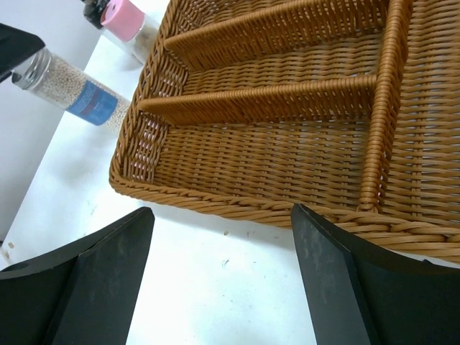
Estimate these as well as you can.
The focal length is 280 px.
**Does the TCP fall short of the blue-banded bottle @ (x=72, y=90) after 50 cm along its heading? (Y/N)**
N

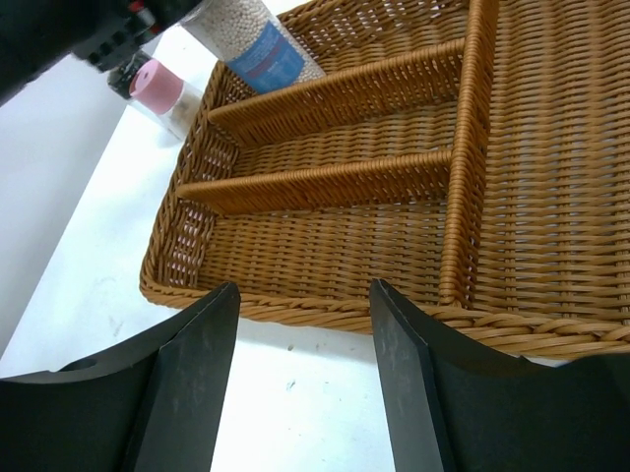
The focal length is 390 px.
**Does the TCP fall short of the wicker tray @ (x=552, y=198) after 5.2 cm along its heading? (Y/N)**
Y

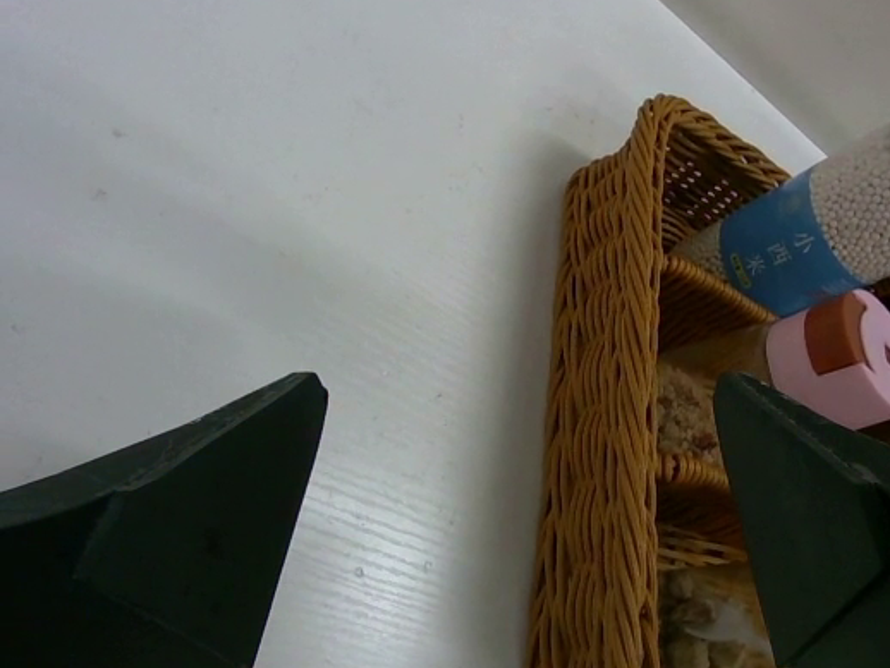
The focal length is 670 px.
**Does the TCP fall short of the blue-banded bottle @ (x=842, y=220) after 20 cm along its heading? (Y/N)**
N

